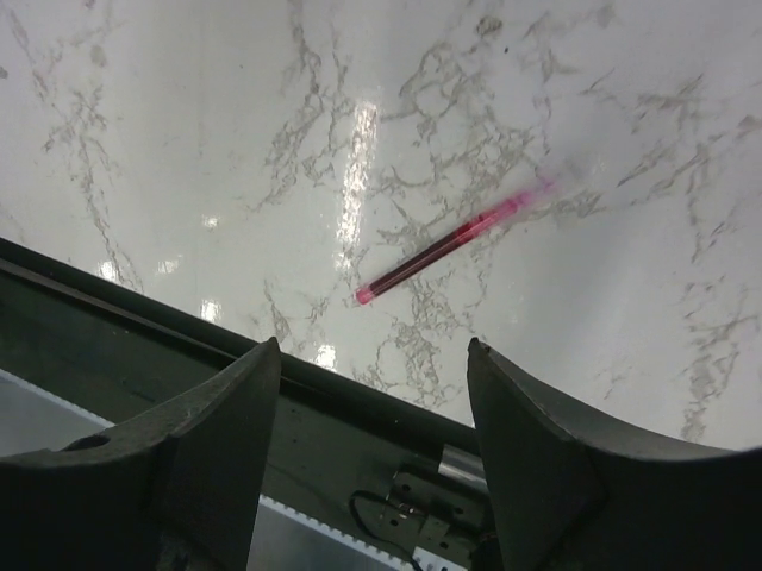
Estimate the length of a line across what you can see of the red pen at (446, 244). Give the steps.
True span ≈ 13.1 cm
Endpoints: (356, 298), (552, 182)
Apparent span = √((552 − 356)² + (298 − 182)²) = 228 px
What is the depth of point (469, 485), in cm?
32.8
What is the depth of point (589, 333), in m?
0.259
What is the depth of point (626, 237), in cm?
23.3
